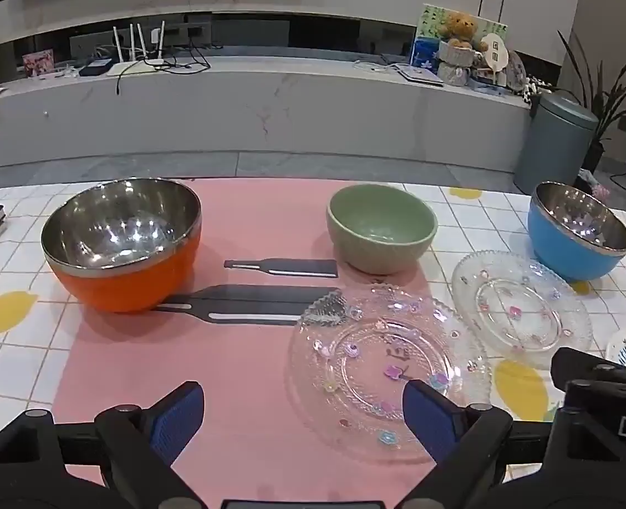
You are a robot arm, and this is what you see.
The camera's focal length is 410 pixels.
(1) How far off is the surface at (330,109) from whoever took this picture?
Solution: roughly 1427 millimeters
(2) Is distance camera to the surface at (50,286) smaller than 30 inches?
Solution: yep
